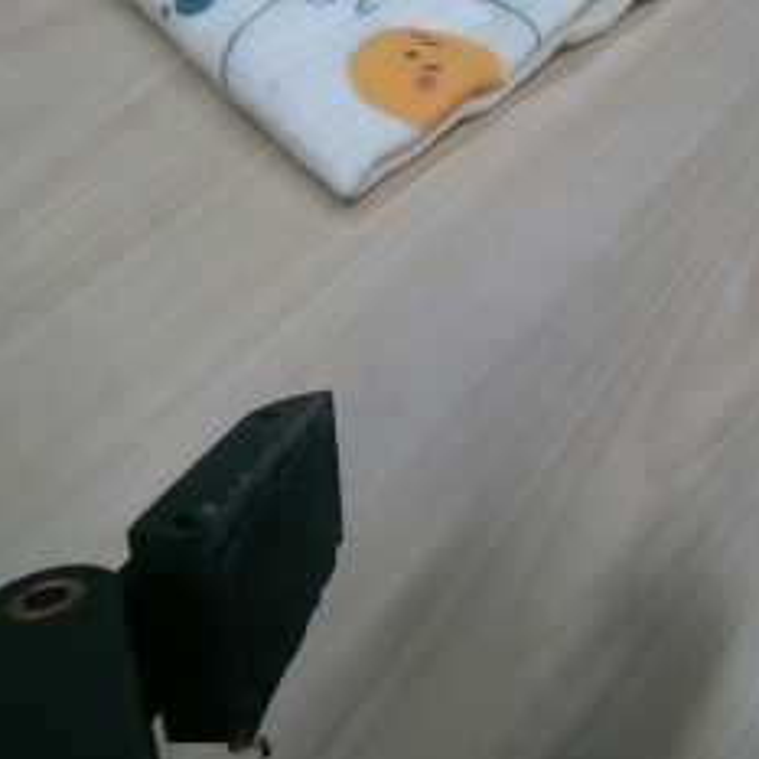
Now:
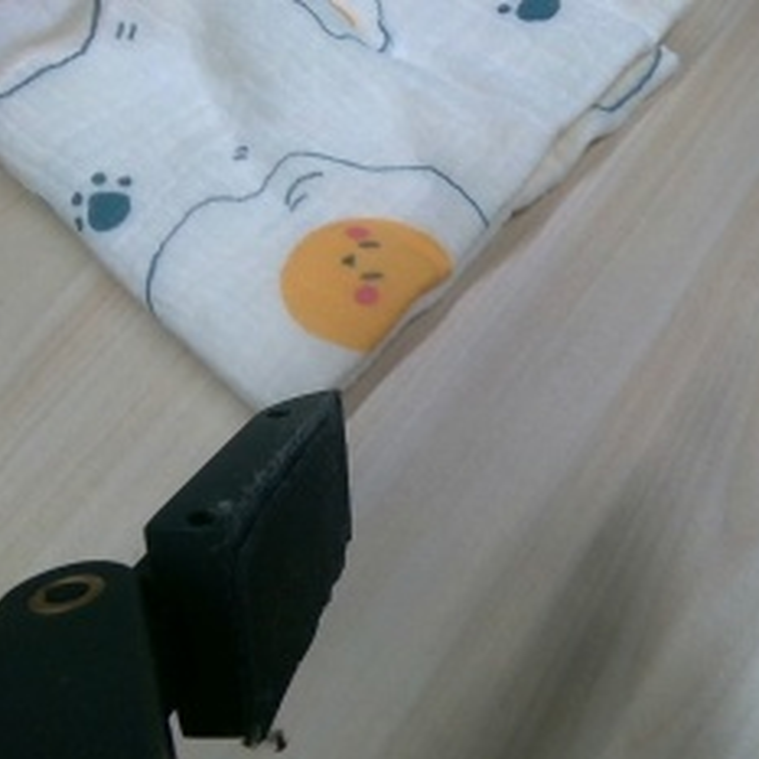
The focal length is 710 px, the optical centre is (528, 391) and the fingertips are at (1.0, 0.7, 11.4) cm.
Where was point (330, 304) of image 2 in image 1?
[392, 85]
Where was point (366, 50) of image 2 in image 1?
out of view
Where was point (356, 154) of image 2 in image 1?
out of view
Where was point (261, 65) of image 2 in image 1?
out of view
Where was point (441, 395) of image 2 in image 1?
[486, 185]
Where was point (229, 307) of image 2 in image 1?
[298, 78]
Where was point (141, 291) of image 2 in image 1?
[217, 65]
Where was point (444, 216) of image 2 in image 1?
[501, 32]
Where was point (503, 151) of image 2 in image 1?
out of view
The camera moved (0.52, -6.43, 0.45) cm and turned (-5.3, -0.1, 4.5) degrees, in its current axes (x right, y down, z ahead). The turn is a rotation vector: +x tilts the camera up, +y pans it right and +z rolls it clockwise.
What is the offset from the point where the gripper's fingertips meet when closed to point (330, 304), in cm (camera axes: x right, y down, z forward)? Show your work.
Match in image 1: (392, 85)
Lens distortion: small
Without the rotation = (392, 85) rotated by (5.3, 0.1, -4.5) degrees = (360, 16)
Disparity in y = 16 - 304 = -288 px
Pixels from centre = 16 - 391 = -375 px
Depth = (focal length * move down - pixels from centre * move ahead) / disparity = (710 * (-6.43) - (-375) * 0.45) / (-288) = (-4565.3 - (-168.75)) / (-288) = -4396.55 / (-288) = 15.3 cm
Right of the camera = (x - centre x) * depth / focal length = (330 - 528) * 15.3 / 710 = -4.3 cm
Down from the camera = (y - centre y) * depth / focal length = (304 - 391) * 15.3 / 710 = -1.9 cm
Offset = (right, down, depth) - fingertips = (-4.3, -1.9, 15.3) - (1.0, 0.7, 11.4) = (-5.3, -2.6, 3.9) cm
Between the fingers? no
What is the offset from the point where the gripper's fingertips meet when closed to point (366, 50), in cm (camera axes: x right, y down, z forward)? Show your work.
Match in image 1: out of view, so can't triangulate
Depth by eye: about 17.7 cm
Right of the camera = (x - centre x) * depth / focal length = (366 - 528) * 17.7 / 710 = -4.0 cm
Down from the camera = (y - centre y) * depth / focal length = (50 - 391) * 17.7 / 710 = -8.5 cm
Offset = (right, down, depth) - fingertips = (-4.0, -8.5, 17.7) - (1.0, 0.7, 11.4) = (-5.0, -9.2, 6.3) cm
Between the fingers? no
